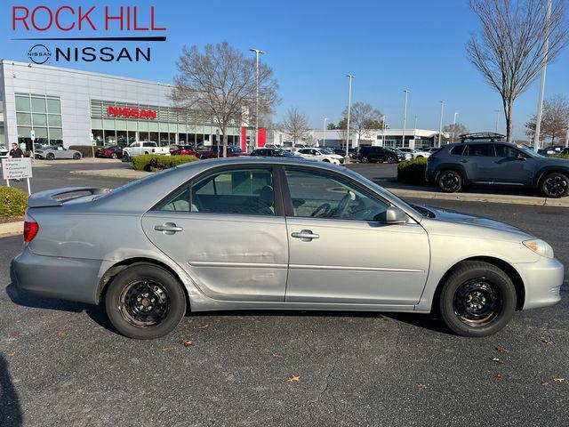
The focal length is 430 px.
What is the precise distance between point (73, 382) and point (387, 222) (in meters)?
2.64

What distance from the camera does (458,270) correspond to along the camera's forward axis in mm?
3658

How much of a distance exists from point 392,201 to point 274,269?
3.83ft

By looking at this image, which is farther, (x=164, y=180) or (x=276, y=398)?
(x=164, y=180)

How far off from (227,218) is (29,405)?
1857 millimetres

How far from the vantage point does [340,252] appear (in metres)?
3.57

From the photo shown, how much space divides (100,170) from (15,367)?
2476 centimetres

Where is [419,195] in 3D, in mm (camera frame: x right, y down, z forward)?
(4310, -583, 13914)

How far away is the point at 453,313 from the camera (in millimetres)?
3752

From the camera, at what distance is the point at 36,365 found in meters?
3.31

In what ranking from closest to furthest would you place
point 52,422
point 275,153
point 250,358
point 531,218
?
point 52,422 < point 250,358 < point 531,218 < point 275,153

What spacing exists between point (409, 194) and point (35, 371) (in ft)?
40.8

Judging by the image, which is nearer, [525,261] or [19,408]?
[19,408]

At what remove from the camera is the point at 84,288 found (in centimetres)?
365

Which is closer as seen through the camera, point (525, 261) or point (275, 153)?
point (525, 261)

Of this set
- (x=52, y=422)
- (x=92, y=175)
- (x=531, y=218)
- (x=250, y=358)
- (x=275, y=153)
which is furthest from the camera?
(x=275, y=153)

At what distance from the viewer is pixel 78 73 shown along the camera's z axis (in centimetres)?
4697

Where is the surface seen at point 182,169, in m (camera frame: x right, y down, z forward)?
(-0.91, -0.39, 3.87)

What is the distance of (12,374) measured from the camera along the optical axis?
10.4ft

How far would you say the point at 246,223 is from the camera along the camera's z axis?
3582 mm

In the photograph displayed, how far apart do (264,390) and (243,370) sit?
11.9 inches

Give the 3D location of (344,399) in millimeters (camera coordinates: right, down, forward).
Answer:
(401, 1244, 2904)

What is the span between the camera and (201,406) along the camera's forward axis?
282 centimetres
